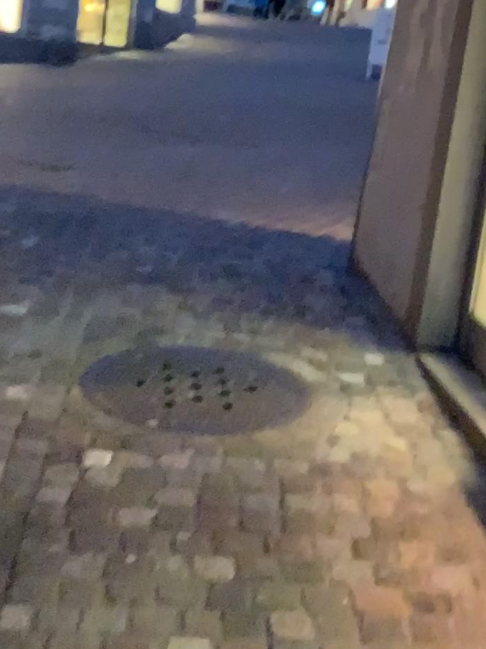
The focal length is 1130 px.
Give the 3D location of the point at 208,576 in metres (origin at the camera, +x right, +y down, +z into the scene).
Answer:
(-0.08, 0.54, 2.51)

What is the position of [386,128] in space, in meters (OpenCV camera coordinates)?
(0.60, -0.81, 4.60)

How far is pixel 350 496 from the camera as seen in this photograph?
2945 mm

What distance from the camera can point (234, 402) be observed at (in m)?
3.49

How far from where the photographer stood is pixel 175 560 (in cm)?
258

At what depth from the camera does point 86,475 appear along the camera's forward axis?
9.62 feet

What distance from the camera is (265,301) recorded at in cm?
448

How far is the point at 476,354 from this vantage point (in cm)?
392

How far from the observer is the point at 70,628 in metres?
2.29

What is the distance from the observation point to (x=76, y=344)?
12.5 feet

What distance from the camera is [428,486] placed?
3053mm

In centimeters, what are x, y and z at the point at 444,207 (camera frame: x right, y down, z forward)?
(70, -41, 389)
